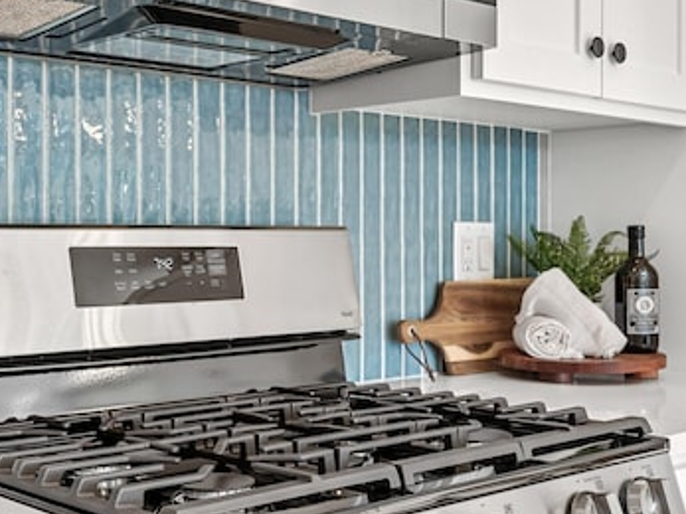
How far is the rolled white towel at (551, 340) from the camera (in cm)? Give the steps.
Endpoints: (512, 337), (573, 337)
Real span ≈ 11.1 cm
Span in the image = 573 − 512 = 61 px
Focal length ≈ 1110 px
Distance from the camera = focal length × real span ÷ span in the image = 1110 × 11.1 ÷ 61 = 202.0 cm
